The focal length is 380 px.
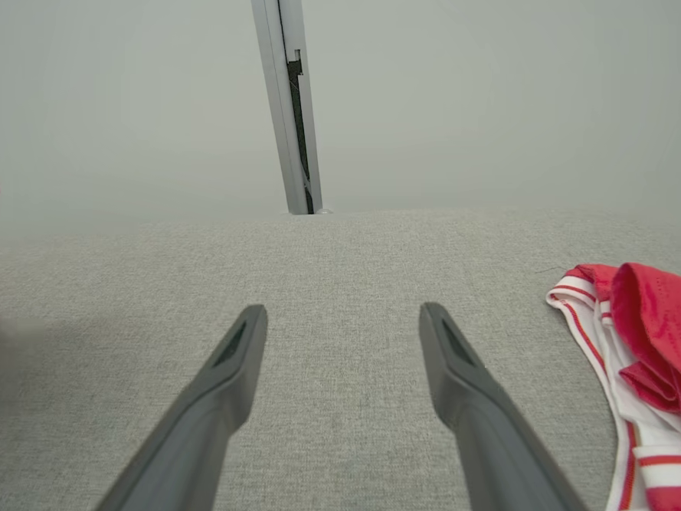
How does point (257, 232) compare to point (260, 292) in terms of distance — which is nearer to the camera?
point (260, 292)

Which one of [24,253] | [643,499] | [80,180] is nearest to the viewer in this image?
[643,499]

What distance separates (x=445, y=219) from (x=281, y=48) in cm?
40.1

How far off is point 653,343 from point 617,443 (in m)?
0.05

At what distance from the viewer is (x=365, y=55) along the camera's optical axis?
1.961 ft

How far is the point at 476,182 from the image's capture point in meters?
0.69

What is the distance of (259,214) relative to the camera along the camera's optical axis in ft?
2.38

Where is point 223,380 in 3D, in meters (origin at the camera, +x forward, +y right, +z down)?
(0.077, -0.025, 0.026)

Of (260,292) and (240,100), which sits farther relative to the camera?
(240,100)

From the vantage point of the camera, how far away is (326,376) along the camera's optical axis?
0.21 meters

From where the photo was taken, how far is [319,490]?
156 millimetres

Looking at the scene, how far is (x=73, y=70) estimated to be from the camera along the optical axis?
603mm

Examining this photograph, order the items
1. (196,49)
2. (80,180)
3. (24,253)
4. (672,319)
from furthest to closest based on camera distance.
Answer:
(80,180) → (196,49) → (24,253) → (672,319)

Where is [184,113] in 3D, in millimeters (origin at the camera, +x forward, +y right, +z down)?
(636, -257, -235)

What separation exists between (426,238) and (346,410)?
0.20m

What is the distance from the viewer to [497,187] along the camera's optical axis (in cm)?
68.8

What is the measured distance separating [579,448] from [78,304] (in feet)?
1.09

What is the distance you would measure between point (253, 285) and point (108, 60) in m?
0.54

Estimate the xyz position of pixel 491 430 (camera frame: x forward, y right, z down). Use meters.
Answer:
(0.066, 0.027, 0.032)

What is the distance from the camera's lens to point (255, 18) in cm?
57.1

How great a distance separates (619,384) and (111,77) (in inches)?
29.40

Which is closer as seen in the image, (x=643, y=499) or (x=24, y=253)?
(x=643, y=499)

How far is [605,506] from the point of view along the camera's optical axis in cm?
14.6
